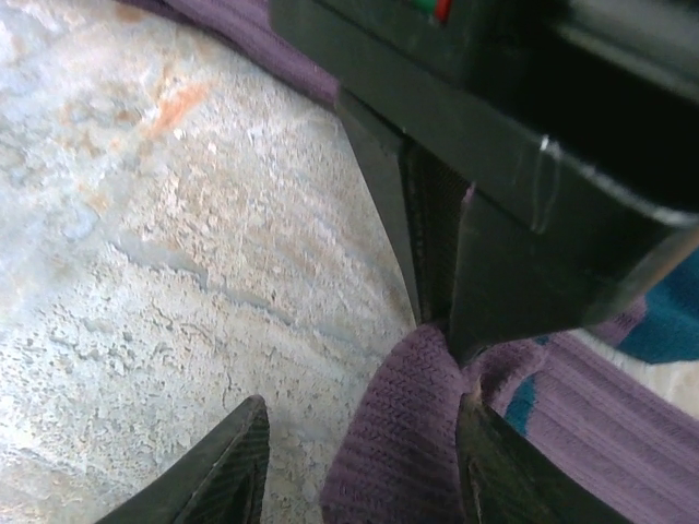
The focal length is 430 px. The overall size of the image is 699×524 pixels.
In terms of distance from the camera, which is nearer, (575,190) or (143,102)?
(575,190)

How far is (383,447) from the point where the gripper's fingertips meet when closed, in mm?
8

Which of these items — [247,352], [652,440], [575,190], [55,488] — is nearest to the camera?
[575,190]

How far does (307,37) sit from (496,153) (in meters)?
0.036

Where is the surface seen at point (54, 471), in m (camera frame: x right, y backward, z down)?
(-0.064, -0.090, 0.044)

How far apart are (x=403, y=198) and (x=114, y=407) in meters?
0.083

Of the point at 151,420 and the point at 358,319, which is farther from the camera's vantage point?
the point at 358,319

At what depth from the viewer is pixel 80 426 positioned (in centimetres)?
9.5

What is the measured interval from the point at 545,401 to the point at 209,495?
107mm

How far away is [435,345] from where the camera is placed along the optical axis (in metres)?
0.104

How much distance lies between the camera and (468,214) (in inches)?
2.12

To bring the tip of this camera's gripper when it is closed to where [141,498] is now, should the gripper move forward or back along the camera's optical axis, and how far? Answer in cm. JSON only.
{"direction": "back", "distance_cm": 3.9}

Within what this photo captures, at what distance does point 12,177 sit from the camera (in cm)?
11.1

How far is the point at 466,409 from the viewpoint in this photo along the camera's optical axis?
85 mm

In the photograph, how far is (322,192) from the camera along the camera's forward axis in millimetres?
145

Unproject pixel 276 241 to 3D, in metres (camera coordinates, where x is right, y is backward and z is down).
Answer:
(-0.023, -0.131, -0.006)

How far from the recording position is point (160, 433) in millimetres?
100

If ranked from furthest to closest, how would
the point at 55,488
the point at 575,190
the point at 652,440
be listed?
the point at 652,440 > the point at 55,488 > the point at 575,190

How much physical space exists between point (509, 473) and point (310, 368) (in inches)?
2.61

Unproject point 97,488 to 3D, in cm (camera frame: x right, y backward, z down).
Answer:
(-5.5, -9.1, 4.9)

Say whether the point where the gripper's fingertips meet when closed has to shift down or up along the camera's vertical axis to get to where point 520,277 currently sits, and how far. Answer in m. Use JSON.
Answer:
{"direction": "up", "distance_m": 0.033}

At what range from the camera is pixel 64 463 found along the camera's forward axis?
91 mm

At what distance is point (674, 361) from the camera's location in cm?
15.9

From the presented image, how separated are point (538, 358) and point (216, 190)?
11.1cm

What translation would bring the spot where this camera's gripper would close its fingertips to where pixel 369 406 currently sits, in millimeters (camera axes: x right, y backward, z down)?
(2, -5, -1)

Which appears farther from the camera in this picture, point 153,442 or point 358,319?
point 358,319
